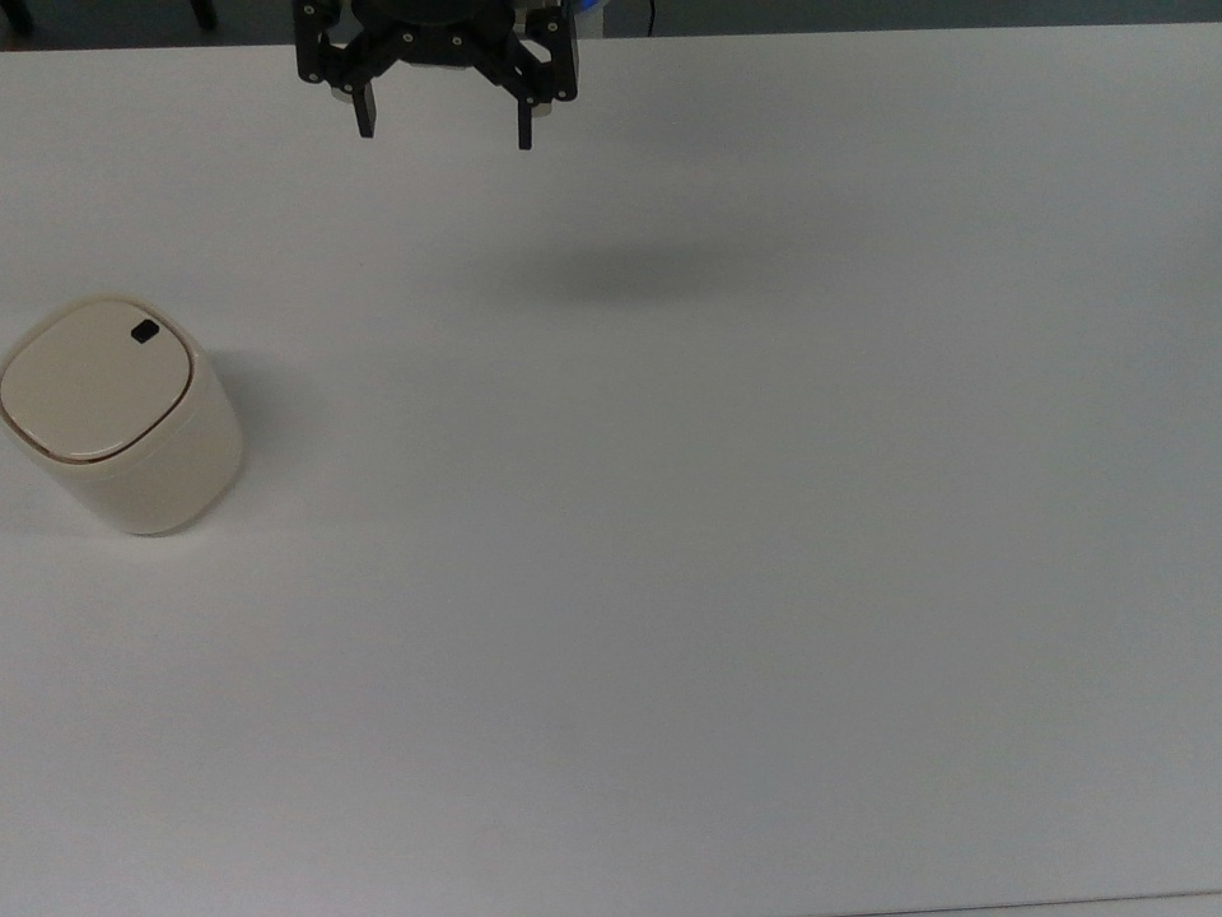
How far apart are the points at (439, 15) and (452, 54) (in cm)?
5.5
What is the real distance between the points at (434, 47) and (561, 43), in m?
0.07
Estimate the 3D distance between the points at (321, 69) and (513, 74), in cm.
10.4
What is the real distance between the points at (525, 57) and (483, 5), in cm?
7.3
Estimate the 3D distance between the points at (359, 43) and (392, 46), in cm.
4.5
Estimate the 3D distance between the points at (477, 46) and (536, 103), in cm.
5.3
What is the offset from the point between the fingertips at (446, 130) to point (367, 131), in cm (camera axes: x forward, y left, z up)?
-1.2, 4.4, -0.4
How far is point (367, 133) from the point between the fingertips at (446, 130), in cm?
4.6
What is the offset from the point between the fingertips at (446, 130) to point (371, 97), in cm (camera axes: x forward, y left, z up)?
-1.4, 4.1, 1.5
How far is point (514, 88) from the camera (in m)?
0.62
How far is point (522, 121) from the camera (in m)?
0.65
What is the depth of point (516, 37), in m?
0.62
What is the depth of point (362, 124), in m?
0.65
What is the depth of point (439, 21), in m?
0.55
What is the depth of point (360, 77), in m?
0.62
